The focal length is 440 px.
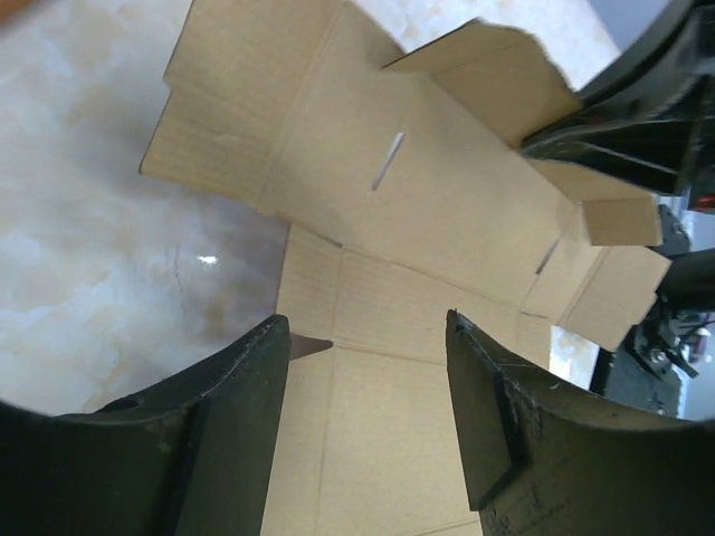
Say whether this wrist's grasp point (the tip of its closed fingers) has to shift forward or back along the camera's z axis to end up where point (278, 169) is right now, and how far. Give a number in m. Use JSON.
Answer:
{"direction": "forward", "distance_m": 0.025}

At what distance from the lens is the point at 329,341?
22.7 centimetres

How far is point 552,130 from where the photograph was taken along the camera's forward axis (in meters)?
0.218

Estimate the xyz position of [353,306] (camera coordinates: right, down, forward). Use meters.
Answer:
(-0.005, 0.020, 0.229)

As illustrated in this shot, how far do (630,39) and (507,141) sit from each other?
44.0 cm

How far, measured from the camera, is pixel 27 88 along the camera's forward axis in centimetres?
18.1

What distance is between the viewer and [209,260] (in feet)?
0.691

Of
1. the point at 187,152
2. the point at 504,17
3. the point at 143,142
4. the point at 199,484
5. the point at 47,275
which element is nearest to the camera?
the point at 199,484

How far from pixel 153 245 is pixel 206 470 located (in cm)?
14.8

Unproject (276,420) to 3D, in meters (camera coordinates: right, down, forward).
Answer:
(-0.025, 0.045, 0.128)

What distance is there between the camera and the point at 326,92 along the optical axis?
174mm

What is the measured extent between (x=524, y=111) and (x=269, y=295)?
15.8cm

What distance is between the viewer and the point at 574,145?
22.3 centimetres

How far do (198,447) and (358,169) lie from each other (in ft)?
0.498

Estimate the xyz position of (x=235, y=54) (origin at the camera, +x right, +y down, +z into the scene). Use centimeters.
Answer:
(-4.2, -7.1, 14.2)

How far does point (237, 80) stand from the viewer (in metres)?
0.146

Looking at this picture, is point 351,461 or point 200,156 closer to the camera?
point 200,156

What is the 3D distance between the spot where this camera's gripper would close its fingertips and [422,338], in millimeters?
114

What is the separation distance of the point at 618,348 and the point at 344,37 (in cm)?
37.1

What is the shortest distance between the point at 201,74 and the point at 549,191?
22.7 cm

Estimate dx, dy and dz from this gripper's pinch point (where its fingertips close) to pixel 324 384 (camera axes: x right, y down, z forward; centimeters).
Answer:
(-2.0, 3.9, 6.9)

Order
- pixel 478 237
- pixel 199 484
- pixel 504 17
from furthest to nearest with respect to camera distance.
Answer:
pixel 504 17
pixel 478 237
pixel 199 484

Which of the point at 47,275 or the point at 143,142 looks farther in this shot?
the point at 143,142

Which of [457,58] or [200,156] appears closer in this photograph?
[200,156]

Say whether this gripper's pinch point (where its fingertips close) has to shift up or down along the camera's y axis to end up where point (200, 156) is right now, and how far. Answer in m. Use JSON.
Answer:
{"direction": "up", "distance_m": 0.056}

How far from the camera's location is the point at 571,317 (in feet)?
1.119

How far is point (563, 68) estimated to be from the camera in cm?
43.6
